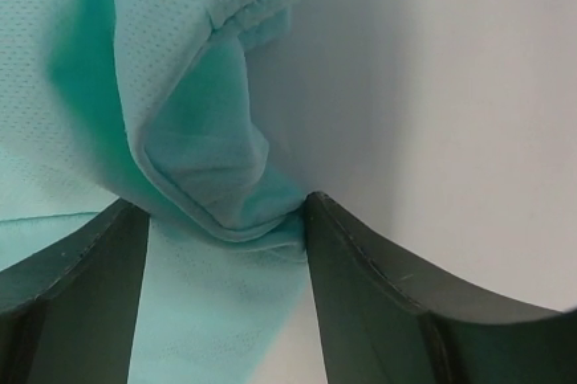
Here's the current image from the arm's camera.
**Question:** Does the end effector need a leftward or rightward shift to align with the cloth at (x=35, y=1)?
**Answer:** Left

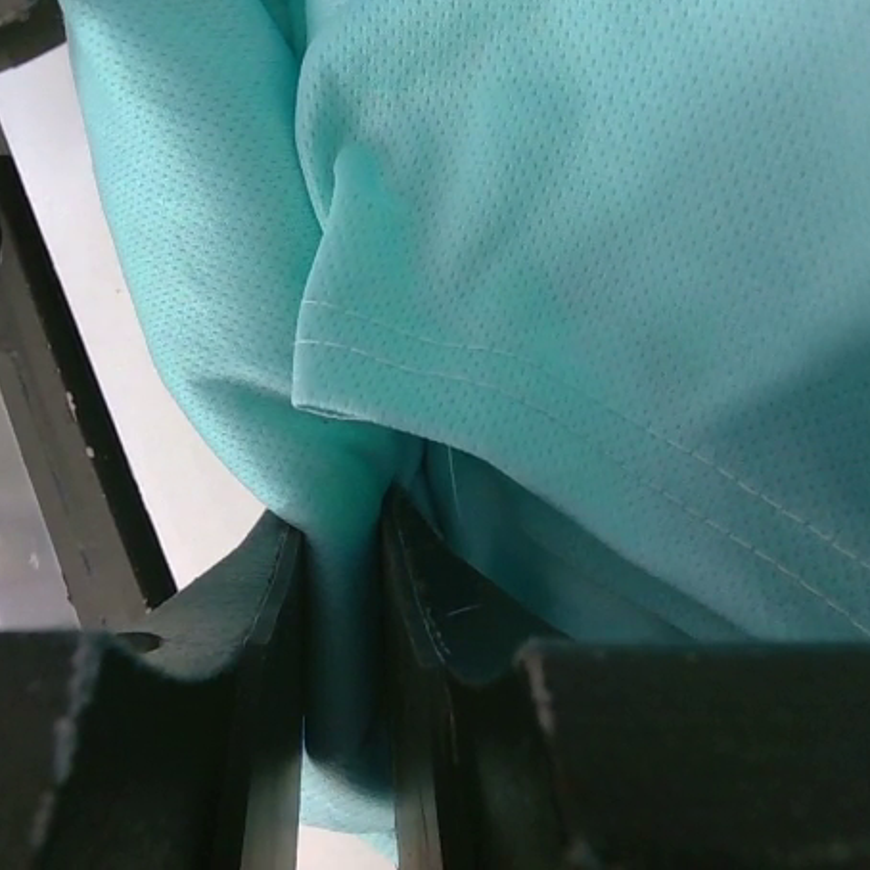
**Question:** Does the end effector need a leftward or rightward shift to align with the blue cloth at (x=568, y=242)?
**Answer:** Right

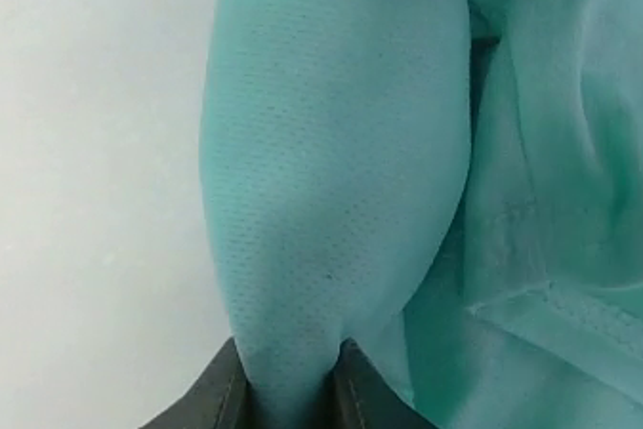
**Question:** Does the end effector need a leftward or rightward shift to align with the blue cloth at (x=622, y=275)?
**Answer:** Right

